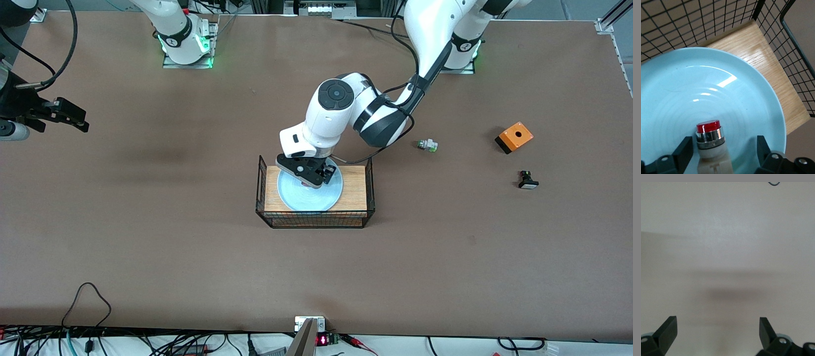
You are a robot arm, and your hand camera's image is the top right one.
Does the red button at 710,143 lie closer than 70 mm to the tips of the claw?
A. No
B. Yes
B. Yes
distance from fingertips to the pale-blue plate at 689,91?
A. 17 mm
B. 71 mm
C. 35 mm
B. 71 mm
